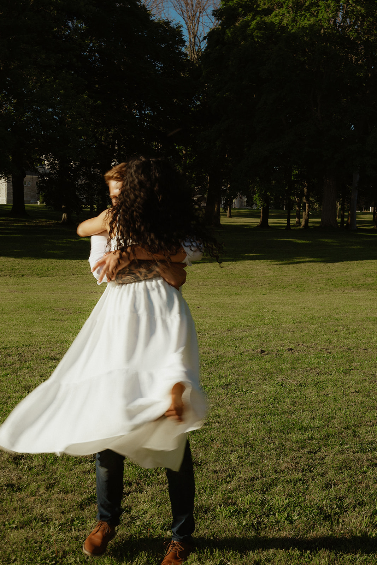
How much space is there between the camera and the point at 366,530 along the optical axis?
295 cm

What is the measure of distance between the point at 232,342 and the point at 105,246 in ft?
18.9

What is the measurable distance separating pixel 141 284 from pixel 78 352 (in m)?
0.51

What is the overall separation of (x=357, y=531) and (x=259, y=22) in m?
31.7

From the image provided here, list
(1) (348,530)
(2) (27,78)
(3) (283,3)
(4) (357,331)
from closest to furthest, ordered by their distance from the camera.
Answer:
(1) (348,530) < (4) (357,331) < (2) (27,78) < (3) (283,3)

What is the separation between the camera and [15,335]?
8352 mm

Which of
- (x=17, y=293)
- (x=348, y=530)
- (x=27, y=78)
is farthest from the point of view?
(x=27, y=78)

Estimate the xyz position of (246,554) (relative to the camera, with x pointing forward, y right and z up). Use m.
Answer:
(2.74, 0.33, -1.57)

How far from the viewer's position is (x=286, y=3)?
95.2 ft

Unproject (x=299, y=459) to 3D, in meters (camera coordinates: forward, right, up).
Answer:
(3.85, 0.90, -1.44)

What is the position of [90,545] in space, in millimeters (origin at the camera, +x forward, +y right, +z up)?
(2672, -553, -1481)

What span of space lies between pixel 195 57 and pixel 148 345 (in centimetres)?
3810

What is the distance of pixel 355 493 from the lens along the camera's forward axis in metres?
3.36

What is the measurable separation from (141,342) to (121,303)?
0.26 metres

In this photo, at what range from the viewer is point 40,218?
37281 millimetres

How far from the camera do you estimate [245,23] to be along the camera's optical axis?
98.1 ft

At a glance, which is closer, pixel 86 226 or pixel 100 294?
pixel 86 226

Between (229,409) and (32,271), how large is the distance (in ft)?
53.6

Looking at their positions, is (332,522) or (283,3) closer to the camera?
(332,522)

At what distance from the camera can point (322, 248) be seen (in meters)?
26.4

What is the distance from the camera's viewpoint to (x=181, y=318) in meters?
2.54

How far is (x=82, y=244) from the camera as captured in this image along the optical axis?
25.7 meters

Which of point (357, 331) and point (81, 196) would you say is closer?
point (357, 331)
